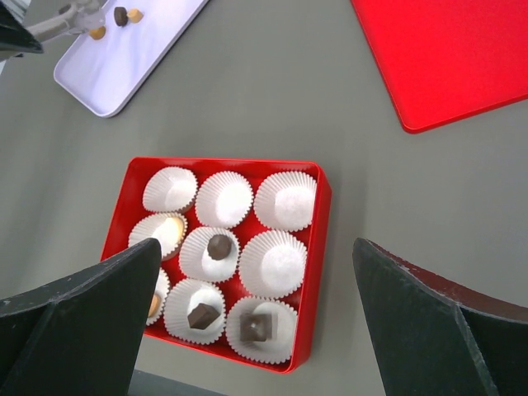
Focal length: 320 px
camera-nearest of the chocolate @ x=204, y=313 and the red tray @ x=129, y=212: The chocolate
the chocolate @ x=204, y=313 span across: 1.2 inches
